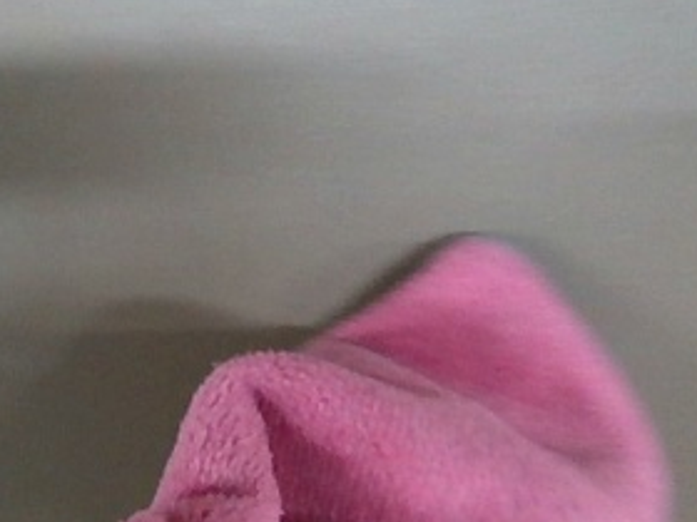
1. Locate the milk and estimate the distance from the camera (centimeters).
The camera can't see the milk from here.
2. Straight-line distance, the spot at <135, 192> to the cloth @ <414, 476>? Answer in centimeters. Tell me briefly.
~8.6 centimeters
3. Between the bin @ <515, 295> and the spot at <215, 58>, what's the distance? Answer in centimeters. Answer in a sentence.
No bin in view, so I can't say.
